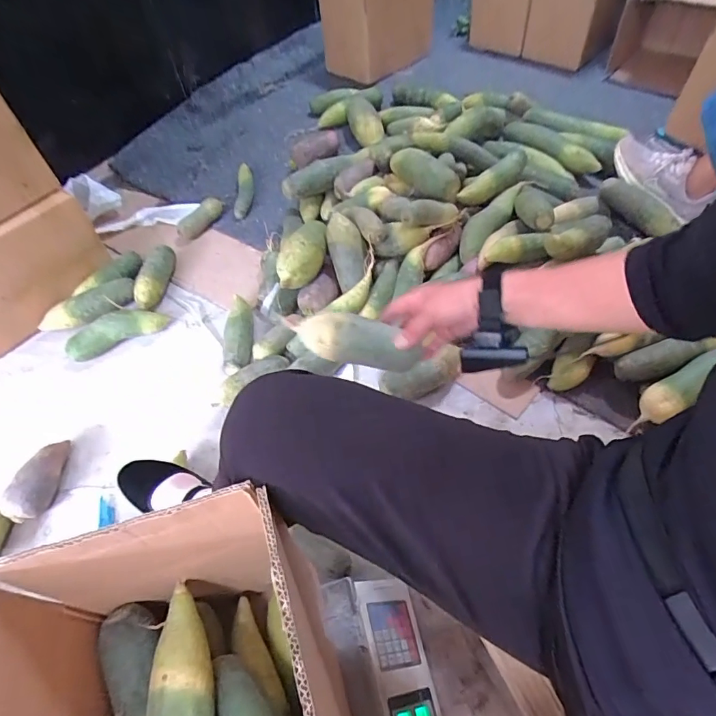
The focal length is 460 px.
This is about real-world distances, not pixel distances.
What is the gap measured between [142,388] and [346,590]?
0.620 metres

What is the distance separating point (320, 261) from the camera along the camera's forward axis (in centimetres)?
97.8

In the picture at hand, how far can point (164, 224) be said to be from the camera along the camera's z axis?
1.305 meters

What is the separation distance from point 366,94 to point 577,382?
115.9 centimetres

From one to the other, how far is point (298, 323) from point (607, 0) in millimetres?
1481

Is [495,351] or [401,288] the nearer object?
[495,351]

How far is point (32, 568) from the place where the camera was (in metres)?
0.336

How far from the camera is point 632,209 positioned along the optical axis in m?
1.034

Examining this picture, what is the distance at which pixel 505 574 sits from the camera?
1.119 feet

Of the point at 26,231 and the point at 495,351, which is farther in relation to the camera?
the point at 26,231

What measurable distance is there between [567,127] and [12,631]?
1.494m

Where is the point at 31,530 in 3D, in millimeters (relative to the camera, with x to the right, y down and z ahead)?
(-544, 288, 764)

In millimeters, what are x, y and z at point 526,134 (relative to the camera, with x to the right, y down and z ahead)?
(449, -590, 1243)

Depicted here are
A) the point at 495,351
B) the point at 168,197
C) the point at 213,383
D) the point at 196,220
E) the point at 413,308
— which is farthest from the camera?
the point at 168,197

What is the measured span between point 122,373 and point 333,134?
0.939m

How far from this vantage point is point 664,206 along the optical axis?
3.332ft

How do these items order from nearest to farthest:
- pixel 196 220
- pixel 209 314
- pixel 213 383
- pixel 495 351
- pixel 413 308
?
pixel 495 351 → pixel 413 308 → pixel 213 383 → pixel 209 314 → pixel 196 220

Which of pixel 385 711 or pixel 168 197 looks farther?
pixel 168 197

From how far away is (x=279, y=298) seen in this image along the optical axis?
937 mm

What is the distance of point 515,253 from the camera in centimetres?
88.6

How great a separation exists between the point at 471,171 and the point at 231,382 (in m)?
0.784

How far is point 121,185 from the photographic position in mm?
1406

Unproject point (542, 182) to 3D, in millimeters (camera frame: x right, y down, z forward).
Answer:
(431, -407, 1083)
